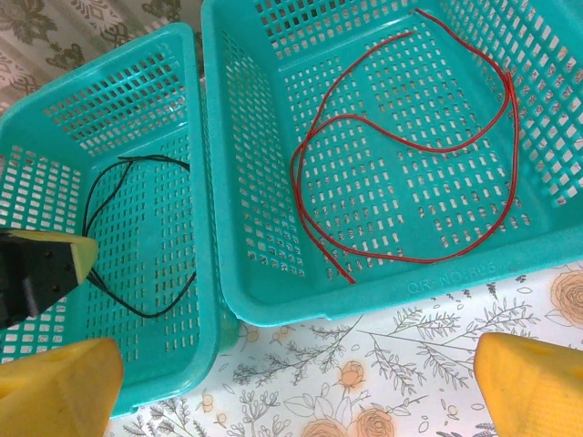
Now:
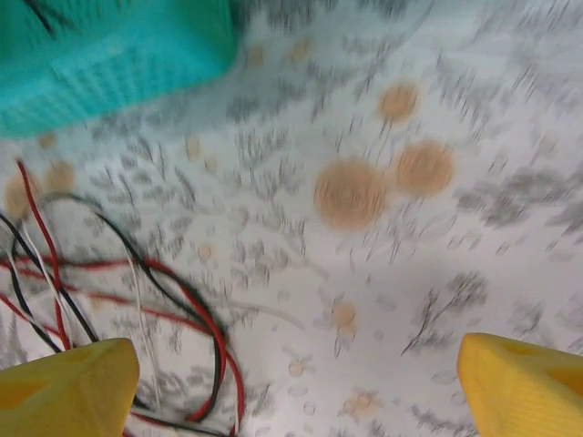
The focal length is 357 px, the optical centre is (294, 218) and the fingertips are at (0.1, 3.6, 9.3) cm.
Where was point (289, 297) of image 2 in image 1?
out of view
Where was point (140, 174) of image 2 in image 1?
[165, 423]
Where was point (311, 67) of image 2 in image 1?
[292, 345]
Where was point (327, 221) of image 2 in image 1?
out of view
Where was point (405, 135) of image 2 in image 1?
[359, 399]
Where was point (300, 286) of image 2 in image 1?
out of view
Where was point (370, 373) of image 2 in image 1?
out of view
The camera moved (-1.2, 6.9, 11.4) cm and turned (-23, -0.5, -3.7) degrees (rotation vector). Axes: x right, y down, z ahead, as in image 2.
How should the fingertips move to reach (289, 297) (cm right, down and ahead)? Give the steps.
In image 1: out of view, so can't triangulate
Estimated depth: about 20.5 cm
Right of the camera = (x - centre x) * depth / focal length = (289 - 294) * 20.5 / 357 = -0.3 cm
Down from the camera = (y - centre y) * depth / focal length = (297 - 218) * 20.5 / 357 = 4.5 cm
Offset = (right, down, depth) - fingertips = (-0.3, 4.5, 20.5) - (0.1, 3.6, 9.3) = (-0.4, 0.9, 11.2) cm
Is that point where the fingertips would close? no
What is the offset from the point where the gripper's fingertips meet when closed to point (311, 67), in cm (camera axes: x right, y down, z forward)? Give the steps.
In image 1: (292, 345)
Lens distortion: small
With the camera's turn undone = (292, 345) rotated by (23, 0.5, 3.7) degrees = (292, 197)
Parallax in y = 197 - 67 = 130 px
Pixels from centre = 197 - 218 = -21 px
Depth = (focal length * move down - pixels from centre * move ahead) / parallax = (357 * 6.9 - (-21) * 11.4) / 130 = (2463.3 - (-239.4)) / 130 = 2702.7 / 130 = 20.8 cm
Right of the camera = (x - centre x) * depth / focal length = (311 - 294) * 20.8 / 357 = 1.0 cm
Down from the camera = (y - centre y) * depth / focal length = (67 - 218) * 20.8 / 357 = -8.8 cm
Offset = (right, down, depth) - fingertips = (1.0, -8.8, 20.8) - (0.1, 3.6, 9.3) = (0.9, -12.4, 11.5) cm
Is that point where the fingertips would close? no
